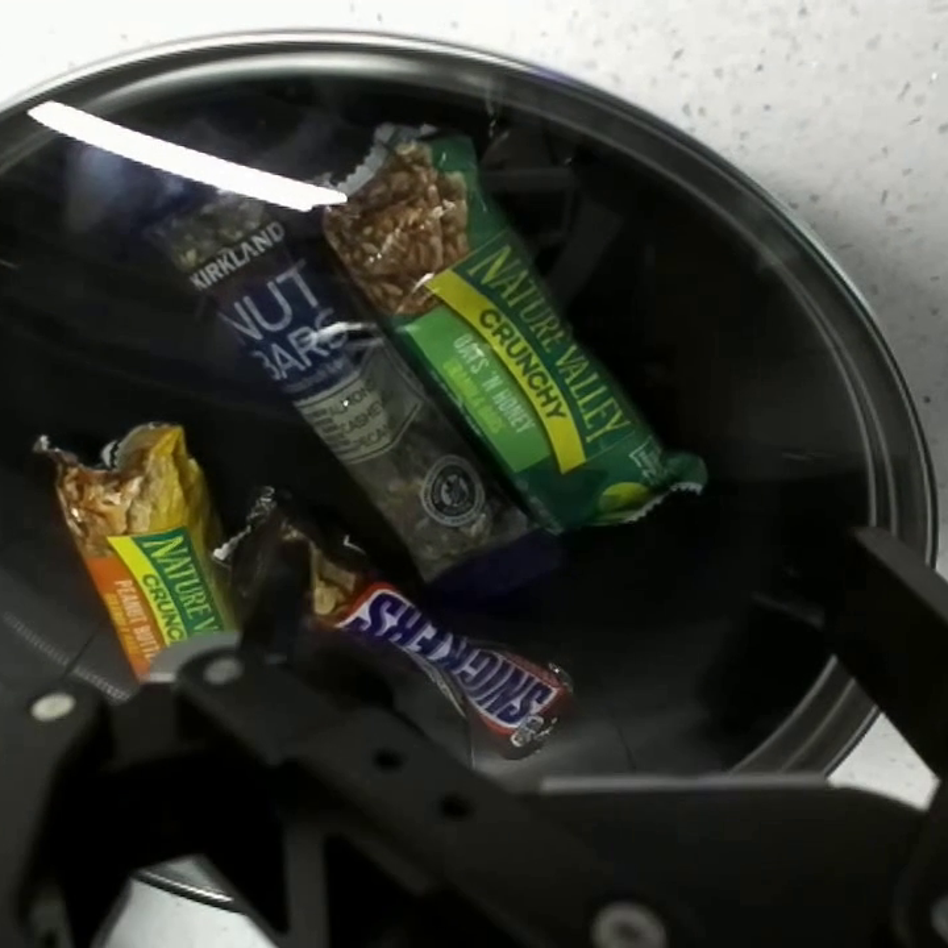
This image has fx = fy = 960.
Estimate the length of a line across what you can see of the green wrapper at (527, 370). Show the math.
True span ≈ 12.3 cm
Endpoints: (371, 155), (633, 517)
Span in the image = √((633 − 371)² + (517 − 155)²) = 447 px
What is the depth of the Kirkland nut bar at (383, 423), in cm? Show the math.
True span ≈ 12.5 cm
Endpoints: (207, 203), (485, 550)
Span in the image = √((485 − 207)² + (550 − 203)²) = 445 px
Distance from the camera = focal length × true span / span in the image = 960 × 12.5 / 445 = 27.0 cm
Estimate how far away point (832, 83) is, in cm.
23.6
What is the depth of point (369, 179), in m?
0.238
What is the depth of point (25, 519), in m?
0.305
